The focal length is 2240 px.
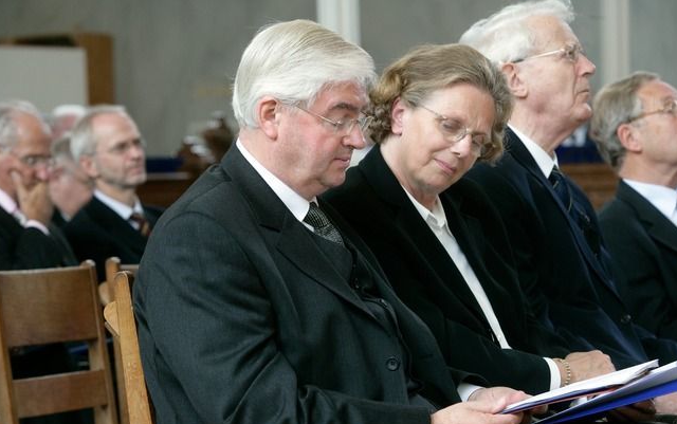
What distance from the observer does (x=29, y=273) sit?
6359 millimetres

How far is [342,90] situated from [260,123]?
18 centimetres

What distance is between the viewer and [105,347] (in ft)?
21.5

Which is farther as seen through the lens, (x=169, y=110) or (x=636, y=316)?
(x=169, y=110)

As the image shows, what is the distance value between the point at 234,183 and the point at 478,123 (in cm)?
125

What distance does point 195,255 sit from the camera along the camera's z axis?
418 centimetres

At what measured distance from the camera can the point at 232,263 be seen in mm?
4219

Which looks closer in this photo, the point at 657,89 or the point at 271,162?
the point at 271,162

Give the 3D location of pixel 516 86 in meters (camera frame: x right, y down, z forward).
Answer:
(0.58, -0.41, 7.24)

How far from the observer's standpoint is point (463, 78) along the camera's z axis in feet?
18.5

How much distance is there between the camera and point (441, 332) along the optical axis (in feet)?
18.0

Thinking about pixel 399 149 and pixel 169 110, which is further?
pixel 169 110

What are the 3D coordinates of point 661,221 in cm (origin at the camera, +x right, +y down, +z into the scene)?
(115, 3, 800)

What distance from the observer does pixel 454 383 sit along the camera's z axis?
5151mm

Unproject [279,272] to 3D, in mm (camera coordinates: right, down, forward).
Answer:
(-114, 118, 4372)

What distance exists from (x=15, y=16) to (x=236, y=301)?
67.9 ft

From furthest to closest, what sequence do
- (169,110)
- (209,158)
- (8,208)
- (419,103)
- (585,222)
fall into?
(169,110)
(209,158)
(8,208)
(585,222)
(419,103)

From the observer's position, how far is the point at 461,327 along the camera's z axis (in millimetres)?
5530

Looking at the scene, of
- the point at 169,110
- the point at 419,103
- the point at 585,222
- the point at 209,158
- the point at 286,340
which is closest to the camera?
the point at 286,340

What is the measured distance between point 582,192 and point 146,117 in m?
16.6

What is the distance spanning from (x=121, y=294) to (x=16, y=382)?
1870mm

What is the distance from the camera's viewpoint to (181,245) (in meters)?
4.21

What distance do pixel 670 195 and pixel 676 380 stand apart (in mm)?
3883
